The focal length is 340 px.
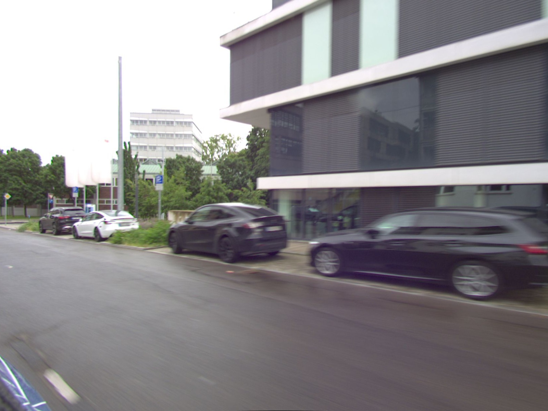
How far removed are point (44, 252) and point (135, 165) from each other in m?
49.3

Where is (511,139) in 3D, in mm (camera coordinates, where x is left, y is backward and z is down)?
(-6552, -9254, -1774)

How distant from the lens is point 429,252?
5.78 m

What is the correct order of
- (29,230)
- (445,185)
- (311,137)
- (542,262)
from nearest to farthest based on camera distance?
(542,262) → (445,185) → (311,137) → (29,230)

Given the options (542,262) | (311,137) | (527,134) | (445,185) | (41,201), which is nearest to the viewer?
(542,262)

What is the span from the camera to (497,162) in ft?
31.4

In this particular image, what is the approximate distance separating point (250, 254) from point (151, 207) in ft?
114

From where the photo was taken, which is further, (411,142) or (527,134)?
(411,142)

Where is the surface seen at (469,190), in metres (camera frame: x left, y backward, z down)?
(-6.23, -10.69, -0.47)

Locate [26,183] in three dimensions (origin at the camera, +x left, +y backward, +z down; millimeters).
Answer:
(44578, -62728, -3857)

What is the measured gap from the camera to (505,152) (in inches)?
368

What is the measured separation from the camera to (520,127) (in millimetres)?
9106

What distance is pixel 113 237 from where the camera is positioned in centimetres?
1481

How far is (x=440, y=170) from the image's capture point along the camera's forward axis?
402 inches

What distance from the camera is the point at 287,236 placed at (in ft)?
31.0

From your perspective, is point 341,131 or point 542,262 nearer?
point 542,262

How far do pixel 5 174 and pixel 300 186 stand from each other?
67117 mm

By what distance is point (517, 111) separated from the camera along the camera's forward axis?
9169 mm

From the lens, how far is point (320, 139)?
44.7ft

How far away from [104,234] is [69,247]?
1.97 meters

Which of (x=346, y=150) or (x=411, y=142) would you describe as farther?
(x=346, y=150)

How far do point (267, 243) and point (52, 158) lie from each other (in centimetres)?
6262

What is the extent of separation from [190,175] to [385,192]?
54.3 meters
